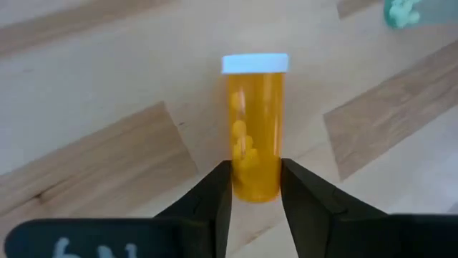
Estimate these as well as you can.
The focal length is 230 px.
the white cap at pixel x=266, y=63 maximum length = 2.5 cm
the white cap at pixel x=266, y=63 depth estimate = 8.2 cm
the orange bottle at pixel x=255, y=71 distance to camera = 8.3 cm
